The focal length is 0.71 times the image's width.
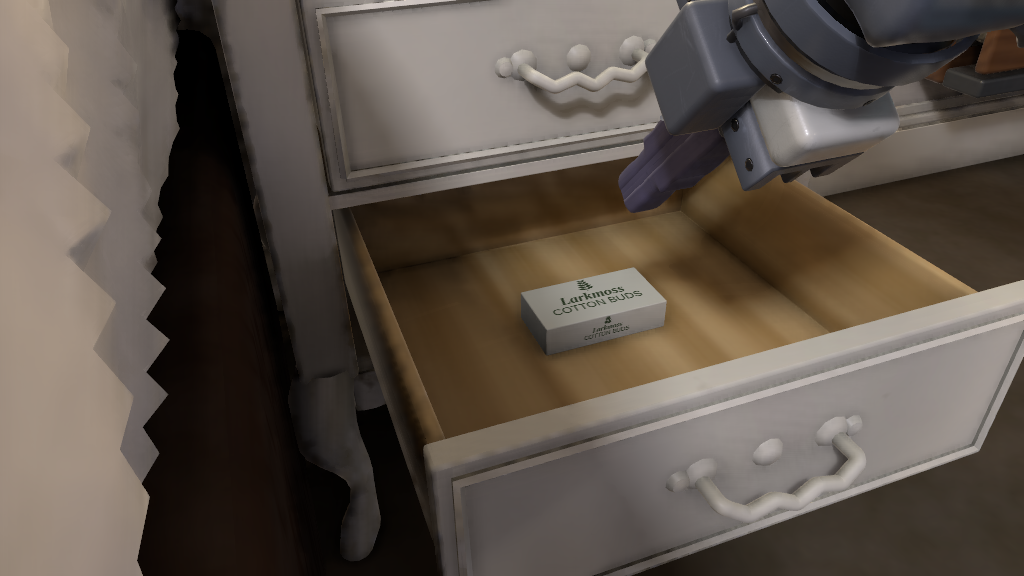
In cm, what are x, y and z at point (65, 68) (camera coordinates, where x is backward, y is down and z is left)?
(-10.5, -3.1, 6.4)

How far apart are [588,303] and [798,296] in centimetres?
14.8

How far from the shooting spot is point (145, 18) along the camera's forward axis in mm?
309

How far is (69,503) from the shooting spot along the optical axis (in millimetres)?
75

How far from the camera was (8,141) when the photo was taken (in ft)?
0.284

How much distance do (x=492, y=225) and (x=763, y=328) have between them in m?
0.211

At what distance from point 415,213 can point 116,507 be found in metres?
0.461

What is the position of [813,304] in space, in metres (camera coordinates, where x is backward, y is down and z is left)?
(-0.489, 0.011, -0.200)

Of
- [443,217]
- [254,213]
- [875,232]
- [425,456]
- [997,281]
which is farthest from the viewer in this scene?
[997,281]

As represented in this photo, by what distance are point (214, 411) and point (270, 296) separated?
40.8 cm

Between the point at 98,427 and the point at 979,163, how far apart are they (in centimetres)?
135.8

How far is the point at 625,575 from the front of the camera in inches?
13.43

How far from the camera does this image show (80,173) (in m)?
0.152

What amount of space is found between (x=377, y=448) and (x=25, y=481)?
62.9 cm

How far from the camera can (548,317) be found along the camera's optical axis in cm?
46.4

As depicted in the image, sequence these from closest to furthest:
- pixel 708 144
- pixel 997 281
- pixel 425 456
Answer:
pixel 425 456 < pixel 708 144 < pixel 997 281

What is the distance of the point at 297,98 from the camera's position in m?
0.382

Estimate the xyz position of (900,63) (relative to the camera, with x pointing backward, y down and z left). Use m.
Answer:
(-0.198, -0.060, -0.105)

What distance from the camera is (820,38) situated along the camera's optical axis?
199mm

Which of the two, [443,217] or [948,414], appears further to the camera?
[443,217]

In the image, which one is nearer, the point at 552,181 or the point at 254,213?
the point at 552,181

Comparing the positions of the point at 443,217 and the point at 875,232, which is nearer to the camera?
the point at 875,232

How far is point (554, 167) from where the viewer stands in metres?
0.461
